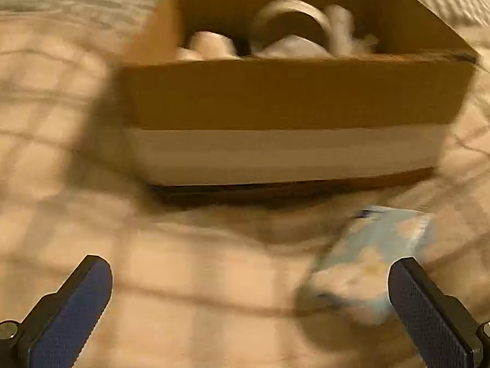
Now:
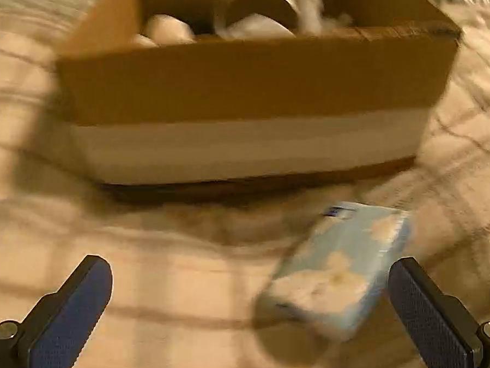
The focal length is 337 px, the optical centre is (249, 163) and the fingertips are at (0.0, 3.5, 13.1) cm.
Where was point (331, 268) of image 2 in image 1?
[365, 261]
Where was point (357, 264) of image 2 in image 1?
[387, 257]
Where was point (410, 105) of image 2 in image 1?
[431, 121]
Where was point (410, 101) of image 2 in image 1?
[431, 118]
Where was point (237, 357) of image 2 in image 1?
[281, 342]
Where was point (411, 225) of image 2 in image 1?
[432, 225]
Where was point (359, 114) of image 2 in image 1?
[388, 128]
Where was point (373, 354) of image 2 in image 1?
[400, 339]
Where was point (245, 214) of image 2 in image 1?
[285, 216]
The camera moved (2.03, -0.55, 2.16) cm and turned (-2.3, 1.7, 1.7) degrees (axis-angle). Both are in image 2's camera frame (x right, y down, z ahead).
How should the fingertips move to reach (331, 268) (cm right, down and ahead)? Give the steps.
Match in image 1: (365, 261)
Lens distortion: too large to triangulate
Estimated depth ~ 15.2 cm
Right of the camera ~ 3.9 cm
Down from the camera ~ 5.0 cm
From the fingertips = (right, down, depth) - fingertips = (3.9, 5.0, 15.2) - (0.0, 3.5, 13.1) = (3.9, 1.5, 2.1) cm
Between the fingers? no
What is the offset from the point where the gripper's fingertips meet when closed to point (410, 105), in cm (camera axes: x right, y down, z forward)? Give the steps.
Match in image 1: (431, 121)
Lens distortion: too large to triangulate
Estimated depth ~ 16.8 cm
Right of the camera ~ 8.9 cm
Down from the camera ~ -3.2 cm
From the fingertips = (right, down, depth) - fingertips = (8.9, -3.2, 16.8) - (0.0, 3.5, 13.1) = (8.9, -6.7, 3.7) cm
Between the fingers? no
